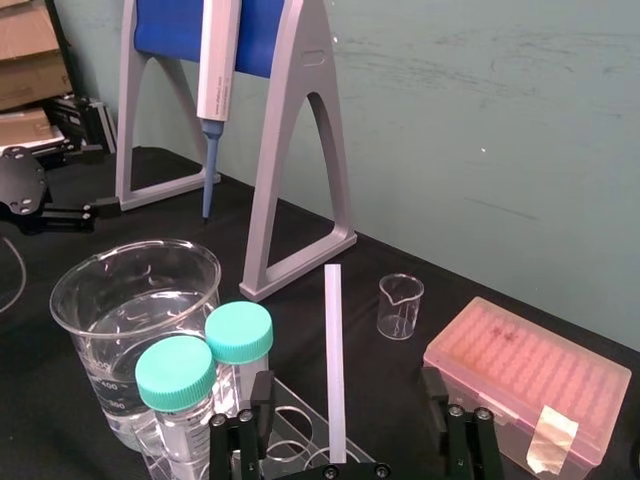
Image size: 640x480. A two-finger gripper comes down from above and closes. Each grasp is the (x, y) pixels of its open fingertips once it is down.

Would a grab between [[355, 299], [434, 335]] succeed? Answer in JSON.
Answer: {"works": true}

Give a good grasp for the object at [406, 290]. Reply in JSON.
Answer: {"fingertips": [[365, 306], [430, 319]]}

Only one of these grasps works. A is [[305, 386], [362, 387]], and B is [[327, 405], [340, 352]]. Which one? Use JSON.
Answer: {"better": "A", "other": "finger_hits_object"}

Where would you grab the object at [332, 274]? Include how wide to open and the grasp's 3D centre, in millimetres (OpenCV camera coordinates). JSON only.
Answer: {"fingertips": [[301, 378], [367, 375]], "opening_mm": 27, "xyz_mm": [4, 52, 157]}

